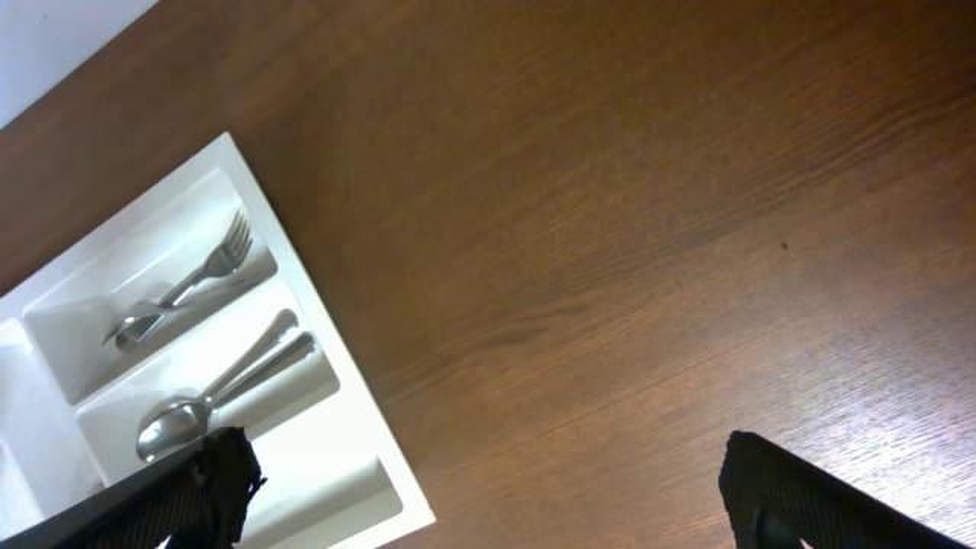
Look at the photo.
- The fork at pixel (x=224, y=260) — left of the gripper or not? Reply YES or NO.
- YES.
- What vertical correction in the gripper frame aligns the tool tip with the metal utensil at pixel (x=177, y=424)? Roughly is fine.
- It's 0.23 m down in the gripper's frame.
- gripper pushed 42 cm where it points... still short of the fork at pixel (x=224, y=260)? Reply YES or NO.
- NO.
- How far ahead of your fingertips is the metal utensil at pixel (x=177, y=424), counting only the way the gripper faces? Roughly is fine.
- It's 0.27 m.
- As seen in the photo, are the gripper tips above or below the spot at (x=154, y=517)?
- The gripper tips appear above the spot at (x=154, y=517) in the photo.
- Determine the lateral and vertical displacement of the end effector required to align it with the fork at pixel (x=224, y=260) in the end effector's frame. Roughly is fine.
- It's 0.23 m left and 0.10 m down.
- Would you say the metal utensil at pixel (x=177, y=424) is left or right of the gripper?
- Left.
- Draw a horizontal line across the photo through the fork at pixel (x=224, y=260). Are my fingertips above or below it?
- In the photo, the fingertips are below the fork at pixel (x=224, y=260).
